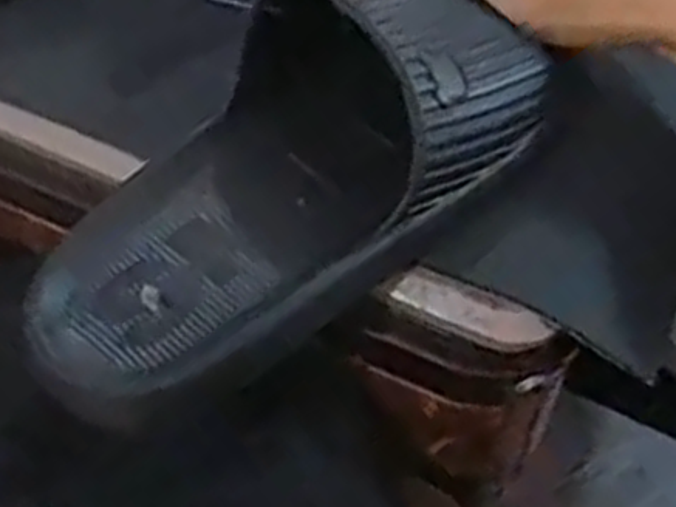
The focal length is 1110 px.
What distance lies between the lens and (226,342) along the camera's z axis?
1.264ft

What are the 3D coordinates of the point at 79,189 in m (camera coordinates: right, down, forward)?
(-0.108, -0.027, 0.471)

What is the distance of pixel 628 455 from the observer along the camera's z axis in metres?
1.269

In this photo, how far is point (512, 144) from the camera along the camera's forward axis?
413mm

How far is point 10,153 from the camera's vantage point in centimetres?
47.8

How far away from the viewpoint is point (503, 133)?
1.353 feet

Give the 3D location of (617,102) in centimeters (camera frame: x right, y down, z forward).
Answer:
(12.5, -6.7, 49.0)

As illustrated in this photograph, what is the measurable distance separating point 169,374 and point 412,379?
0.117 m

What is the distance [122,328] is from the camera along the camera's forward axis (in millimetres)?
388

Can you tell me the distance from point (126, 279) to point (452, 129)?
0.130m

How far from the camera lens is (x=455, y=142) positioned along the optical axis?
0.404m

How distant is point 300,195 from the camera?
1.413 feet

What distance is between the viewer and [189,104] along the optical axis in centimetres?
53.3

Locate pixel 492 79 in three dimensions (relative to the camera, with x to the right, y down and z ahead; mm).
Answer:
(59, -66, 418)
